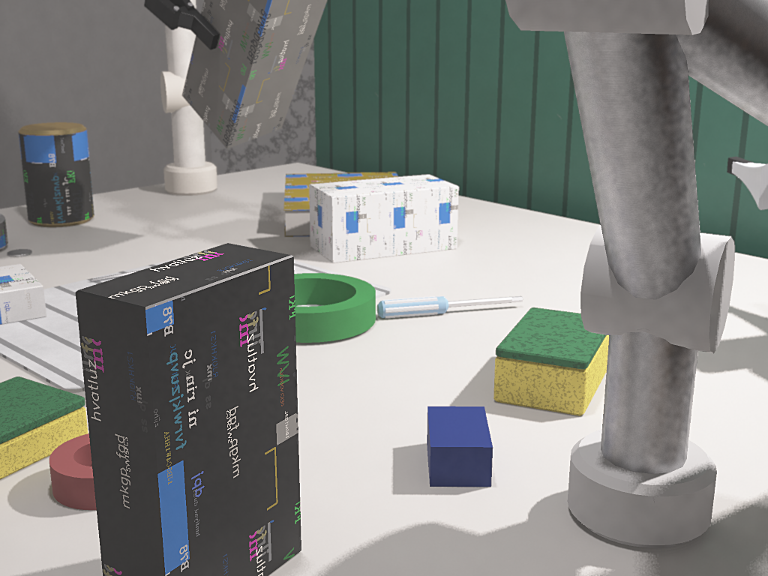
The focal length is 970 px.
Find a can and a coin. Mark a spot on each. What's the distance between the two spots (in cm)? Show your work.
Can: pixel (56, 174), depth ≈ 108.8 cm
Coin: pixel (19, 253), depth ≈ 99.7 cm
Difference across the image ≈ 9.1 cm
Depth difference = 108.8 - 99.7 = 9.1 cm
Distance = sqrt(difference across the image^2 + depth difference^2) = sqrt(9.1^2 + 9.1^2) = 12.9 cm
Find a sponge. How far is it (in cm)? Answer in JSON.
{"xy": [550, 362], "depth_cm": 62.7}
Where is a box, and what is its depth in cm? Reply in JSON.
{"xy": [194, 415], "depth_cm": 39.7}
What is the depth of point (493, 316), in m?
0.819
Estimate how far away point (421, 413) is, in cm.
63.4
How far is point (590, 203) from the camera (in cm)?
118.6
